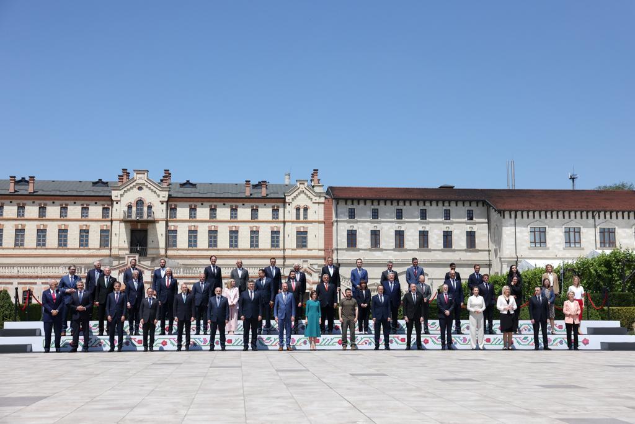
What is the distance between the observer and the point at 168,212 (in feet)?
197

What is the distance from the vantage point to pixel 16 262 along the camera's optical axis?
191 ft

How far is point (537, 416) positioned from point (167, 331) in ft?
54.0

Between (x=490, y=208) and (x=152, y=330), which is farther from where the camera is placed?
(x=490, y=208)

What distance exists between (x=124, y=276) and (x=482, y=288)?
10.8m

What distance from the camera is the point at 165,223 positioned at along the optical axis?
5959cm

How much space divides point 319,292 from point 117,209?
4375cm

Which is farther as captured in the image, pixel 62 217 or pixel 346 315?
pixel 62 217

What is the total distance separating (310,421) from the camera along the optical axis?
7.18m

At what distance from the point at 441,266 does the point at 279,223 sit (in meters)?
15.4

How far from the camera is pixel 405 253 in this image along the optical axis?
194ft

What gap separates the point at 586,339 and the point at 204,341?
11.5 m

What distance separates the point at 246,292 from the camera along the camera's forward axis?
18.0 m

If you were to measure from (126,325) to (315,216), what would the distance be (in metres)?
39.3

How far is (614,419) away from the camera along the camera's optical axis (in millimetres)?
7305

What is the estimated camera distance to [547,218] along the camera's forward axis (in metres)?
57.6

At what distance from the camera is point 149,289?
18.0 m

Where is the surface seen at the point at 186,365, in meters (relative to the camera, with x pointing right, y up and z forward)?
(-2.80, -3.28, 13.83)

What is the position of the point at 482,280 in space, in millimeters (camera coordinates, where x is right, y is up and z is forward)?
(5087, -2127, 19922)

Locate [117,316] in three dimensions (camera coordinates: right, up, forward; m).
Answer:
(-5.53, -2.90, 17.83)
